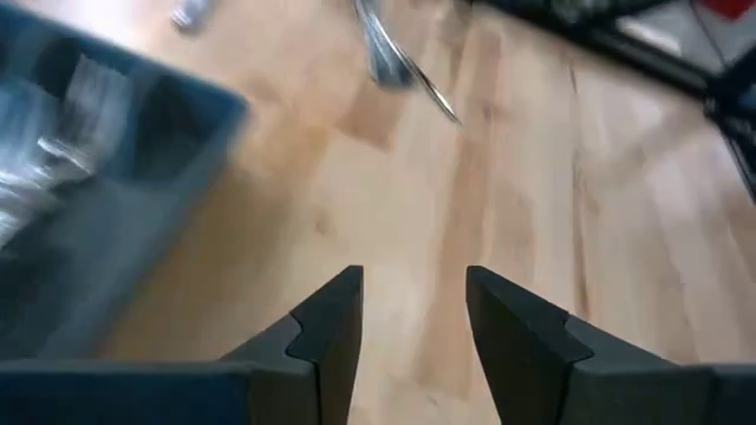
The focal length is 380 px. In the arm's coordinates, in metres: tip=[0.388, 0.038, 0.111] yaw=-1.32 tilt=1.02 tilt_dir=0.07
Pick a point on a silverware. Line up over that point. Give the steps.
Silverware: pixel (395, 70)
Spot straight below the gripper: (339, 380)
Error right in the image ≈ 0.031 m
Error up in the image ≈ 0.275 m
Image right, in the arm's axes = (cos(yaw), sin(yaw)) = (cos(-1.32), sin(-1.32)) = (0.248, -0.969)
Image up, in the arm's axes = (-sin(yaw), cos(yaw)) = (0.969, 0.248)
Move = error right * image right + error up * image up = 0.031 * (0.248, -0.969) + 0.275 * (0.969, 0.248) = (0.274, 0.038) m
New position = tip + move = (0.388, 0.038) + (0.274, 0.038) = (0.662, 0.076) m
Length of the move = sqrt(0.274^2 + 0.038^2) = 0.277 m
Lined up to begin with (within 0.02 m)? 0.277 >= 0.02, so no
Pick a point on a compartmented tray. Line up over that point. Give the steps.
Compartmented tray: pixel (77, 260)
Spot straight below the gripper: (339, 380)
Error right in the image ≈ -0.139 m
Error up in the image ≈ 0.046 m
Image right, in the arm's axes = (cos(yaw), sin(yaw)) = (cos(-1.32), sin(-1.32)) = (0.248, -0.969)
Image up, in the arm's axes = (-sin(yaw), cos(yaw)) = (0.969, 0.248)
Move = error right * image right + error up * image up = -0.139 * (0.248, -0.969) + 0.046 * (0.969, 0.248) = (0.010, 0.146) m
New position = tip + move = (0.388, 0.038) + (0.010, 0.146) = (0.398, 0.184) m
Length of the move = sqrt(0.010^2 + 0.146^2) = 0.146 m
Lined up to begin with (within 0.02 m)? 0.146 >= 0.02, so no
